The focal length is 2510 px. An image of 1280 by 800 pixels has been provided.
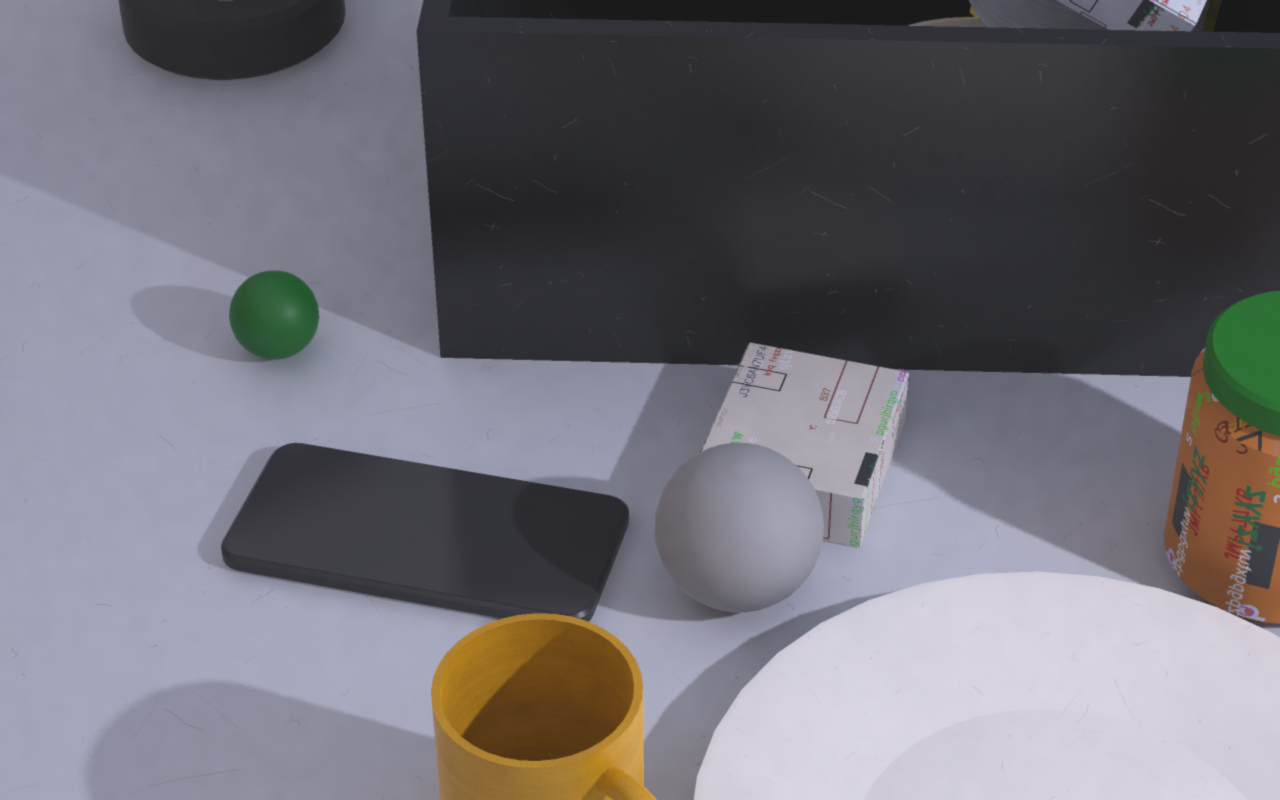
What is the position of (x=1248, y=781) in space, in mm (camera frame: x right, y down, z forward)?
(224, 140, 924)

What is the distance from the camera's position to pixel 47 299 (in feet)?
3.812

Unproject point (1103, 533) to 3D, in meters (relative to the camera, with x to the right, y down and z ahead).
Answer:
(0.191, 0.055, 1.035)

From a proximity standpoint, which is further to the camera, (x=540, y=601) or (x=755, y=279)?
(x=755, y=279)

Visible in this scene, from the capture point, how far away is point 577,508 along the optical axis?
1.037 m

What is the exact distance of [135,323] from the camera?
1.148 metres

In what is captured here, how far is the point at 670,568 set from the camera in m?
0.978

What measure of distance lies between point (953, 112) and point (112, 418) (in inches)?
15.19

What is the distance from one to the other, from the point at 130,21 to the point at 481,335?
0.319 m

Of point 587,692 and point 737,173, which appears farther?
point 737,173

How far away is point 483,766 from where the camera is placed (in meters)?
0.832

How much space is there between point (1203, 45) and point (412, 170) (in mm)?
413

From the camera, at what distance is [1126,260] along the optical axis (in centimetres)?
107.4

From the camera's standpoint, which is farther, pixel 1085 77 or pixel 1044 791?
pixel 1085 77

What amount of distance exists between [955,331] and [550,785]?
35.5 centimetres

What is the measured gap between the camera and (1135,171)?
1045 millimetres

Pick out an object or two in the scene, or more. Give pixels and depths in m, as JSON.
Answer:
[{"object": "ball", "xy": [739, 527], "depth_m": 0.957}]

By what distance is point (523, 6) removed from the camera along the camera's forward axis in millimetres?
1341
